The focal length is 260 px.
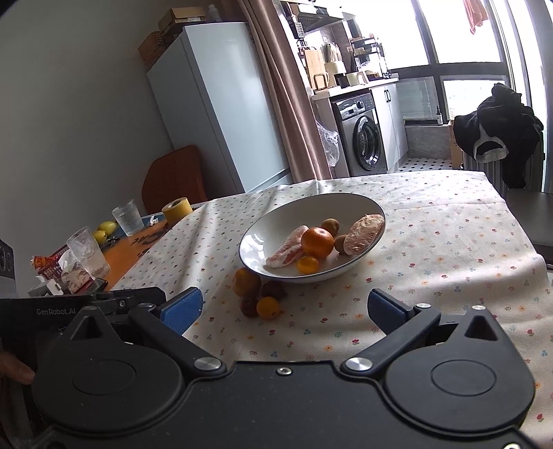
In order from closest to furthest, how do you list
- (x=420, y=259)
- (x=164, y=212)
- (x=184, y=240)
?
(x=420, y=259)
(x=184, y=240)
(x=164, y=212)

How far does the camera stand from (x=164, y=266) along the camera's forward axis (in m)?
0.469

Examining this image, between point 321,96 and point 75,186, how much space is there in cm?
156.8

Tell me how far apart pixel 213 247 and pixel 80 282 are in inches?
16.53

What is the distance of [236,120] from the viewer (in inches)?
43.73

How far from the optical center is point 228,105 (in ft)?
3.500

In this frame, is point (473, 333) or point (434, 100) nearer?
point (473, 333)

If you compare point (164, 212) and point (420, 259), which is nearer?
point (420, 259)

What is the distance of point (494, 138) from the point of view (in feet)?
2.530

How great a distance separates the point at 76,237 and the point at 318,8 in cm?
222.4

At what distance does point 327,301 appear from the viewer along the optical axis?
0.916ft

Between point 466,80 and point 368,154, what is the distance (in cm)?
148.8

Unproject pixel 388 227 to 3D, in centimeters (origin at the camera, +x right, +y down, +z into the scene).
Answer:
(15.6, 0.0, 36.3)

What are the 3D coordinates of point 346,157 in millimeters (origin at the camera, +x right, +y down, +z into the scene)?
(445, -492, 1730)

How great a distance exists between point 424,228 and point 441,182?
0.170m

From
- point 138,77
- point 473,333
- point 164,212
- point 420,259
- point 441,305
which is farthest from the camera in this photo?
point 138,77

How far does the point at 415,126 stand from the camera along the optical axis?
2372mm

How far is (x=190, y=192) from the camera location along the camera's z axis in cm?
120.2

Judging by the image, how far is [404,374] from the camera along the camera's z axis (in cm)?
4.9

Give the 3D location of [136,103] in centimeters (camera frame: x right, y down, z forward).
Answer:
(-85.7, -72.6, 119.9)

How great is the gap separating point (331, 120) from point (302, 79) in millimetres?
439

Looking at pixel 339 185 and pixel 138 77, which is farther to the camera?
pixel 138 77

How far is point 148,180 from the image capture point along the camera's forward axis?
132.7cm
